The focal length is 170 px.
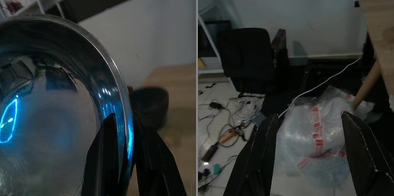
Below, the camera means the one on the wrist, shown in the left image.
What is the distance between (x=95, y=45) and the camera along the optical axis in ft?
0.312

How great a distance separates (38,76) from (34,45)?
2.6 centimetres

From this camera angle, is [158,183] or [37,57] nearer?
[158,183]

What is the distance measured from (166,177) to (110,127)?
3.2 cm

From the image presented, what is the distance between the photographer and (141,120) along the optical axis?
3.32 inches

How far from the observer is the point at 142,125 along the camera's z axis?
0.082 m

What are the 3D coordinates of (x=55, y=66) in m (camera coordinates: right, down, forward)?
(-0.036, -0.027, 0.140)

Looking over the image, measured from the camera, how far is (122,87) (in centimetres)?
8.7

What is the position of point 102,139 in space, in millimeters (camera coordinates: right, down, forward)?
(2, 19, 75)

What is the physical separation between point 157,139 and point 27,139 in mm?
110

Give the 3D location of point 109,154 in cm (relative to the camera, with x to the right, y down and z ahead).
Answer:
(0.5, 2.4, 6.9)

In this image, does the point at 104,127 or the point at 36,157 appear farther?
the point at 36,157

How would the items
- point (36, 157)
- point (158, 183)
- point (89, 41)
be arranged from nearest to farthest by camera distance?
1. point (158, 183)
2. point (89, 41)
3. point (36, 157)

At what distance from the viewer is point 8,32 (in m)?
0.130

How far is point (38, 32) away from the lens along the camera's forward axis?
124mm

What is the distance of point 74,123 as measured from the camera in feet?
0.425

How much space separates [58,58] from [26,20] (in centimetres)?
3.3

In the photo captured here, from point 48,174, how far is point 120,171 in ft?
0.239

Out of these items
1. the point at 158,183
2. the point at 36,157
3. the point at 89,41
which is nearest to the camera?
the point at 158,183

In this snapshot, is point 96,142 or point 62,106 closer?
point 96,142

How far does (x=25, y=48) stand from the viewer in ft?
0.459

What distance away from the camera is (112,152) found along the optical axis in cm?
7.0

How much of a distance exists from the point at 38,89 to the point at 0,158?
65 millimetres
